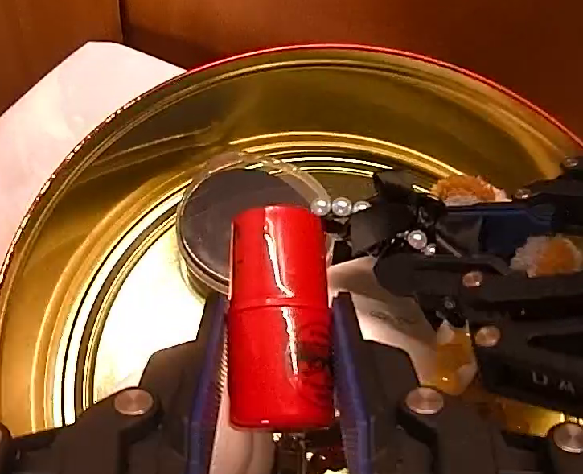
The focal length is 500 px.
> Between point (461,352) and point (142,257), what's closest to the camera?
A) point (461,352)
B) point (142,257)
A
> Which is further into the scene, point (433,319) or point (465,250)?
A) point (465,250)
B) point (433,319)
B
> Between point (465,250) and point (142,257), what's the distance?
A) 13.9 centimeters
B) 7.6 centimeters
A
> Tell me how far into the scene point (443,368) sits, measured from the camera.
A) 8.8 centimeters
B) 4.2 centimeters
C) 39.2 centimeters
D) 18.6 centimeters
D
> Checking: how far is point (286,412) from my camera right now?
A) 15.5 centimeters
B) 38.2 centimeters
C) 9.9 centimeters
D) 24.4 centimeters
C
> From where this photo was taken, how far away is point (55,458)?
A) 2.5 centimeters
B) 7.1 centimeters
C) 5.1 centimeters
D) 3.6 centimeters
B
